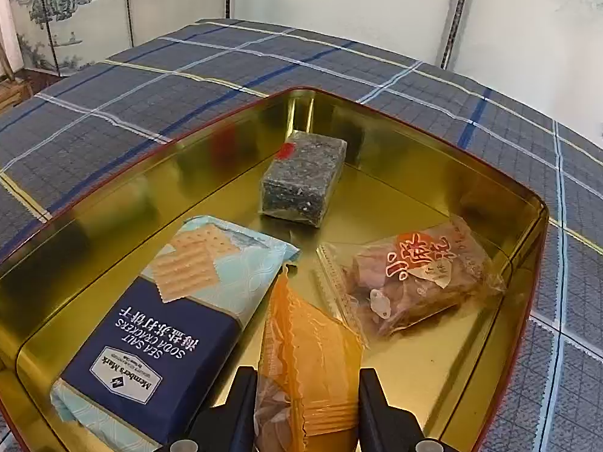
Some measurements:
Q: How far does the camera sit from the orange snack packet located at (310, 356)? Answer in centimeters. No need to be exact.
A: 10 centimeters
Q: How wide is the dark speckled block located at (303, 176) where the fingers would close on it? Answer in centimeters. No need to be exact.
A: 4 centimeters
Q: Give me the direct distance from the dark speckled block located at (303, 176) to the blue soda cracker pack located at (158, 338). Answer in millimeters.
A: 113 millimeters
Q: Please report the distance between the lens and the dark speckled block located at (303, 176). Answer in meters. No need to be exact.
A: 0.20 meters
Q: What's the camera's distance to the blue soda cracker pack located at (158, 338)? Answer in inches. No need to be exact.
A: 5 inches
